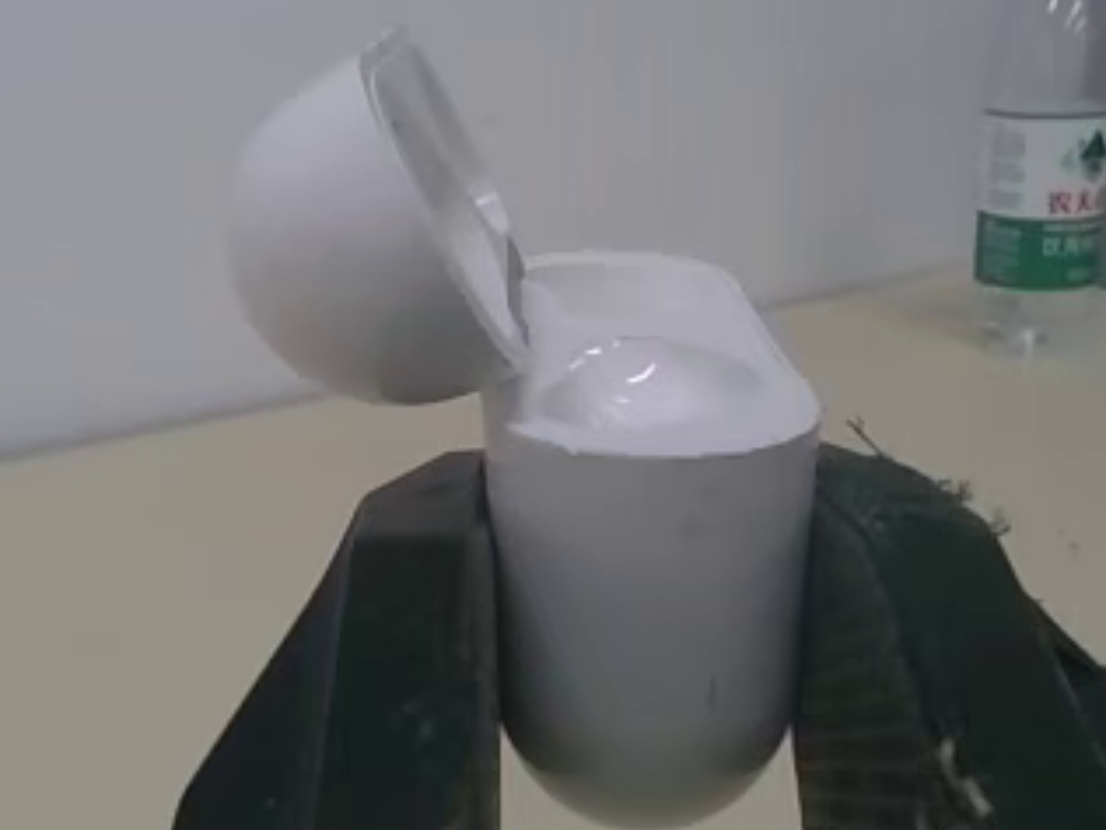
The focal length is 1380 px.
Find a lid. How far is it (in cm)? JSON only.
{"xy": [376, 264], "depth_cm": 7.8}
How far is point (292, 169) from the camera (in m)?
0.08
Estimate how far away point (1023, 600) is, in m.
0.07
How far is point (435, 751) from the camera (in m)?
0.07
